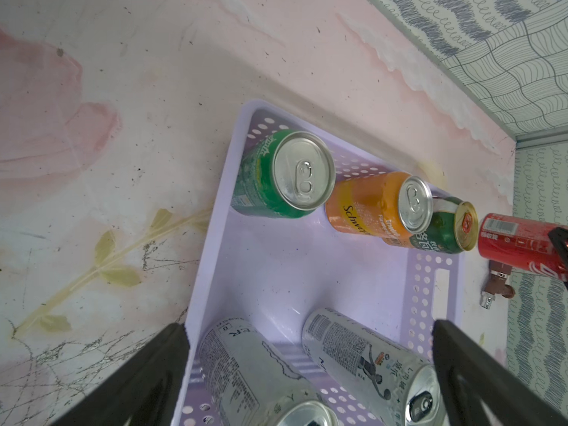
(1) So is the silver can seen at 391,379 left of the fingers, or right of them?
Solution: Right, no doubt.
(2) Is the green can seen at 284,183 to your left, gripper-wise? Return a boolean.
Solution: true
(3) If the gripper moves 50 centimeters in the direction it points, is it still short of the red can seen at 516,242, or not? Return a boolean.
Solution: false
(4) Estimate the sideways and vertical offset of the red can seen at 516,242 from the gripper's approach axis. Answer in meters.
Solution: Aligning the claw with the red can seen at 516,242 in gripper coordinates takes 0.279 meters to the right and 0.126 meters down.
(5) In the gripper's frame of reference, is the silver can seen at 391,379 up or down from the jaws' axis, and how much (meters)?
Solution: The gripper should go 0.123 meters down.
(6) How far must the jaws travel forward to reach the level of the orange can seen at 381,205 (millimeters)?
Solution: Still 156 millimeters.
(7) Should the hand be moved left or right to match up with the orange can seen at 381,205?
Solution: Right for the orange can seen at 381,205.
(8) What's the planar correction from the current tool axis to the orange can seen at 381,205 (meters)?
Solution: The gripper should go 0.070 meters to the right and 0.037 meters down.
